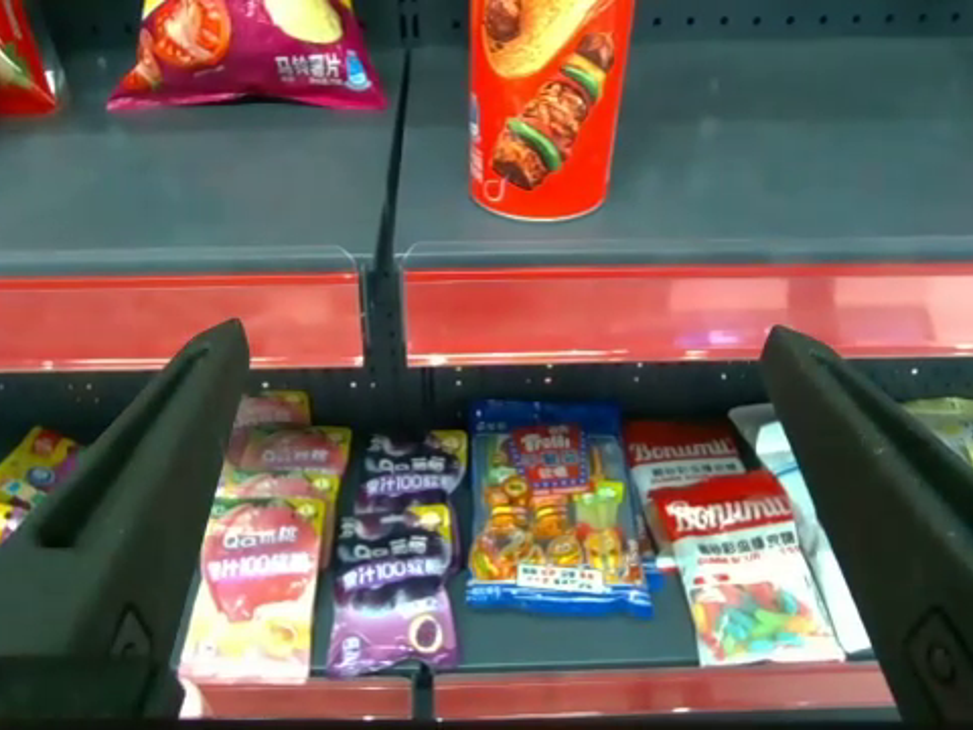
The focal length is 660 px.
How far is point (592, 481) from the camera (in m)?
0.651
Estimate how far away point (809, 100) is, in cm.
38.7
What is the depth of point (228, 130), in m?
0.377
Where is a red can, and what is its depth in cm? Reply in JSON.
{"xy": [548, 43], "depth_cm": 24.3}
